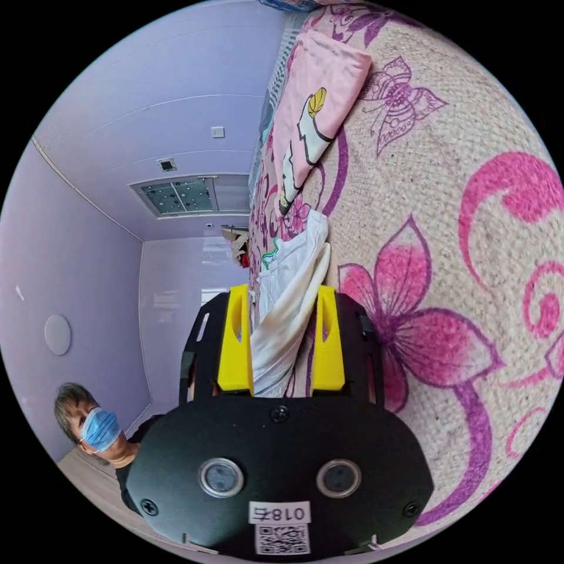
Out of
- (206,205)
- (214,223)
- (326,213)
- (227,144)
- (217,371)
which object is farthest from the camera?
(214,223)

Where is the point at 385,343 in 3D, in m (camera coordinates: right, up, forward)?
(0.067, -0.037, 0.094)

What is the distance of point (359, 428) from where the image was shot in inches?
1.51

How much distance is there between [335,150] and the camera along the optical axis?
0.14 m

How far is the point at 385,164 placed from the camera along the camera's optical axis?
0.09 metres

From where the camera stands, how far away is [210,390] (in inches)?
2.21

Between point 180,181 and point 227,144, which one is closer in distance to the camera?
point 227,144

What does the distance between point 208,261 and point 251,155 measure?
2.18 metres

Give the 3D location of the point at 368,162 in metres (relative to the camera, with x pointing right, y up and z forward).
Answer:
(0.069, 0.101, 0.101)

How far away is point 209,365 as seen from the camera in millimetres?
65

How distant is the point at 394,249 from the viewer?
89 mm

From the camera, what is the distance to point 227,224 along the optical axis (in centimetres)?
250.1

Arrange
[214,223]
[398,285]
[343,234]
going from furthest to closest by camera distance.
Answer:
[214,223] → [343,234] → [398,285]

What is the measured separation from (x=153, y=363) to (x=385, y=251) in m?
3.85

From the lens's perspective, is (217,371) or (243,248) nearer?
(217,371)

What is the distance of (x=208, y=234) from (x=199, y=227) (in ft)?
0.96

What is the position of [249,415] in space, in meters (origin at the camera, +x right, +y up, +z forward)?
(-0.011, -0.041, 0.044)

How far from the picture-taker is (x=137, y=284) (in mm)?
2475

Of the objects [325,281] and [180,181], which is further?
[180,181]

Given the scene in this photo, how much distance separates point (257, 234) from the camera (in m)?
0.83

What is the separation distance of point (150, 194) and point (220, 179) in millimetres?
932

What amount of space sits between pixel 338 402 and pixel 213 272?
3208 millimetres
